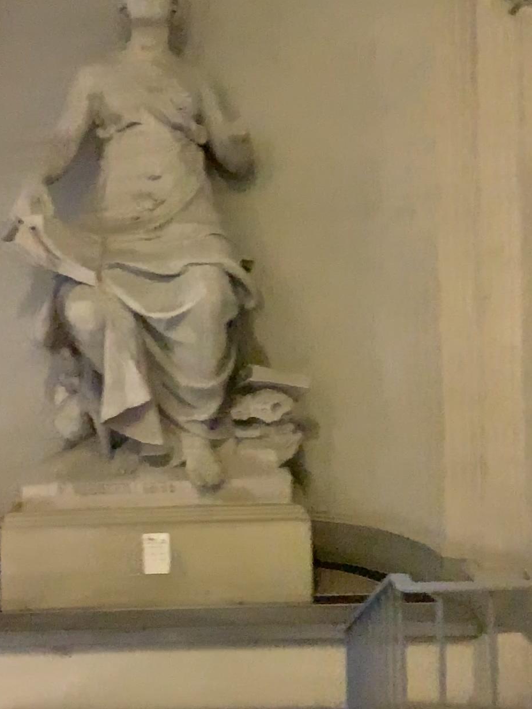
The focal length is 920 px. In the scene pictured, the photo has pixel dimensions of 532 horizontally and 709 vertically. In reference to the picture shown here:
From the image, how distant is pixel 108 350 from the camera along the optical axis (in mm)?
4733

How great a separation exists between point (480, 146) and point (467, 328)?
0.95 meters

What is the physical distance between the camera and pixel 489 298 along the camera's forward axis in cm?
478

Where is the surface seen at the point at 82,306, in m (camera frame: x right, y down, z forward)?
(-0.95, -0.25, 4.74)

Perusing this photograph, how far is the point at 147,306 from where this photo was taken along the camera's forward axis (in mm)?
4709

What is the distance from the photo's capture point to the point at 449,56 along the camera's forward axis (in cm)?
483

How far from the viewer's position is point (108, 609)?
16.1 feet

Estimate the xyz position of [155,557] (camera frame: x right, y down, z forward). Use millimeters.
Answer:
(-578, 1057, 4939)

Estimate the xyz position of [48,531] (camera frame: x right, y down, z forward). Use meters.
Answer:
(-1.13, 0.91, 4.85)

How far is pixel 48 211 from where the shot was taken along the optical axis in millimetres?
4783

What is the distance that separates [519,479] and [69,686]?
246cm

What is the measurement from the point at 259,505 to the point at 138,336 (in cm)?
110

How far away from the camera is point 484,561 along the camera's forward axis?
4985 mm

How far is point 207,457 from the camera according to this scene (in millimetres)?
5042

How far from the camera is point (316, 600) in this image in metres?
5.11
